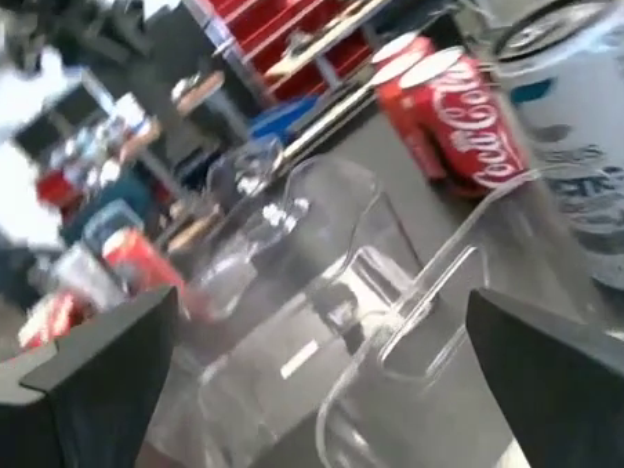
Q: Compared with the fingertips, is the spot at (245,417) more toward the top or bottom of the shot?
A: Bottom.
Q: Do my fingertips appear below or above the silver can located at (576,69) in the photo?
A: Below.
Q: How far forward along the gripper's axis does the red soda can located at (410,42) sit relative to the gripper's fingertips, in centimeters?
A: Roughly 41.3 cm.
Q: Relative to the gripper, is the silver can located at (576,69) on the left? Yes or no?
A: No.
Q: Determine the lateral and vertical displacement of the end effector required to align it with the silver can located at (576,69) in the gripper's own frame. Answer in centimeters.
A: Right: 11.5 cm, up: 5.2 cm.
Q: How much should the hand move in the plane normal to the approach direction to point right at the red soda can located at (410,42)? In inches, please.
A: Right: 5.0 in, up: 2.9 in.
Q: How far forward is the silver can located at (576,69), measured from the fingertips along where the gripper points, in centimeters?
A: Roughly 10.1 cm.
